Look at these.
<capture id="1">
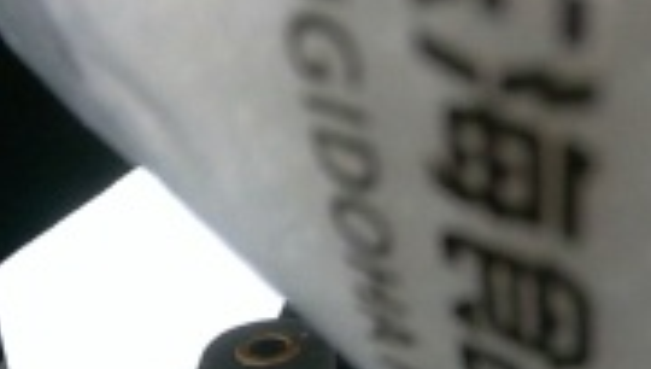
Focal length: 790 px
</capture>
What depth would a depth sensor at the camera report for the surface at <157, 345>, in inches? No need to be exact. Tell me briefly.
Its depth is about 12 inches.
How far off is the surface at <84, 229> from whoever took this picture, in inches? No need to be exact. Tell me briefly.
Estimated at 15 inches.
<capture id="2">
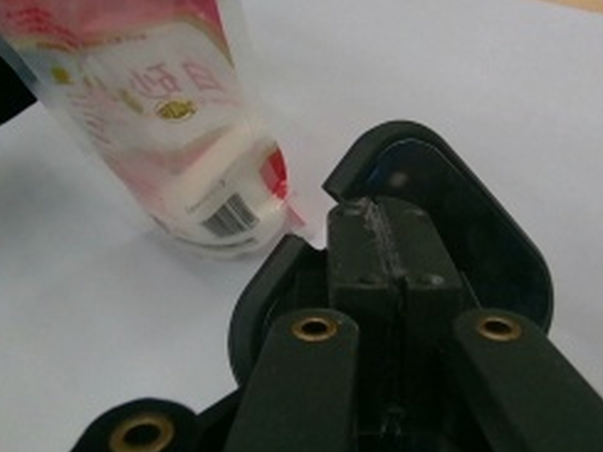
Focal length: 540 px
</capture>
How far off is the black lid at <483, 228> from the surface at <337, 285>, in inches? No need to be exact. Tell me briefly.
Best guess: 3 inches.
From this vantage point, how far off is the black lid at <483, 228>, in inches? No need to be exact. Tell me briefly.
About 6 inches from the camera.
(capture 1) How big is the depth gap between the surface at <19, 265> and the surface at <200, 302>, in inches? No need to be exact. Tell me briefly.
Depth difference is 3 inches.
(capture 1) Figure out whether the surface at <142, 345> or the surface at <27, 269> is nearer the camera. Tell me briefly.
The surface at <142, 345> is closer to the camera.
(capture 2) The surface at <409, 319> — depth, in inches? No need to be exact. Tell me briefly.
The surface at <409, 319> sits about 3 inches away.
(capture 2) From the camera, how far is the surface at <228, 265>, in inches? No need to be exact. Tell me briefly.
Estimated at 12 inches.
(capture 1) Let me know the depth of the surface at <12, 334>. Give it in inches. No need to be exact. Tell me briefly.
Depth: 14 inches.
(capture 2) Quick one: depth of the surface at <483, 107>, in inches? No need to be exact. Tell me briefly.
Close to 13 inches.
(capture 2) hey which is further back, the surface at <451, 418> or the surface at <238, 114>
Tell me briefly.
The surface at <238, 114> lies farther out.
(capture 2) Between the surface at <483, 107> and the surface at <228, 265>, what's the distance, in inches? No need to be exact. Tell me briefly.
My estimate is 7 inches.
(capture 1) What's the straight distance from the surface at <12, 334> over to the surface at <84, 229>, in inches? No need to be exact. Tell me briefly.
Somewhere around 2 inches.
